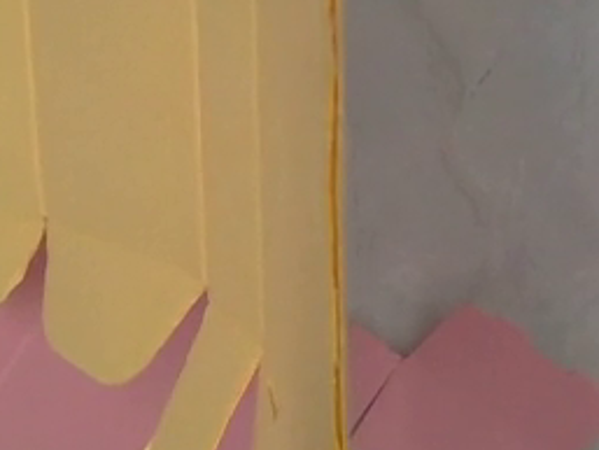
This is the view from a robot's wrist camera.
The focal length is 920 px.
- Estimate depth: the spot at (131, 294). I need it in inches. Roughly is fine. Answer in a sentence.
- The camera is separated from the spot at (131, 294) by 11in.
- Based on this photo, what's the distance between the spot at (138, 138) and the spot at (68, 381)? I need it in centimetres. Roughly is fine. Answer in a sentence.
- Going straight from the spot at (138, 138) to the spot at (68, 381) covers 14cm.
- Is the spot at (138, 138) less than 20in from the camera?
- Yes.
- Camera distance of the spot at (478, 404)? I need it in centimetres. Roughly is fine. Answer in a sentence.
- In this image, the depth of the spot at (478, 404) is roughly 43cm.
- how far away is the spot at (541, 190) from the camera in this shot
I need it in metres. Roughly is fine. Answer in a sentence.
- The z-distance from the camera to the spot at (541, 190) is 0.44m.
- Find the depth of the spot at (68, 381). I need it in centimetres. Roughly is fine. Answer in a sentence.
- The estimated depth of the spot at (68, 381) from the camera is 36cm.
